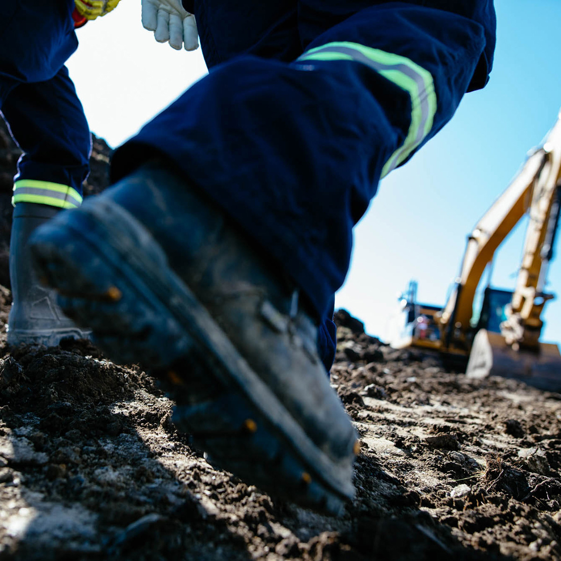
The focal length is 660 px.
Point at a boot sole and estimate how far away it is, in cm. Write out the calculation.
Position in the image: (182, 351)
Opposite edges: (58, 219), (334, 513)
Size in pixels = √((334 − 58)² + (513 − 219)²) = 403 px
True size ≈ 30.9 cm
Depth = focal length × true size / size in pixels = 660 × 30.9 / 403 = 50.6 cm
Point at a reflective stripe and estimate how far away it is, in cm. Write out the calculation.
Position in the image: (400, 78)
Opposite edges: (346, 41), (430, 129)
Size in pixels = √((430 − 346)² + (129 − 41)²) = 122 px
True size ≈ 11.1 cm
Depth = focal length × true size / size in pixels = 660 × 11.1 / 122 = 60.0 cm
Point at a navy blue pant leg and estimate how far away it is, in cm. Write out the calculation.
Position in the image: (317, 129)
Opposite edges: (115, 176), (480, 25)
Size in pixels = √((480 − 115)² + (176 − 25)²) = 395 px
True size ≈ 33.8 cm
Depth = focal length × true size / size in pixels = 660 × 33.8 / 395 = 56.5 cm
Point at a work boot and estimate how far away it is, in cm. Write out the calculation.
Position in the image: (205, 331)
Opposite edges: (90, 199), (351, 496)
Size in pixels = √((351 − 90)² + (496 − 199)²) = 395 px
True size ≈ 31.2 cm
Depth = focal length × true size / size in pixels = 660 × 31.2 / 395 = 52.1 cm
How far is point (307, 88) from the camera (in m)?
0.567
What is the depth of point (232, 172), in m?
0.536
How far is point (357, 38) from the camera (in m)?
0.615
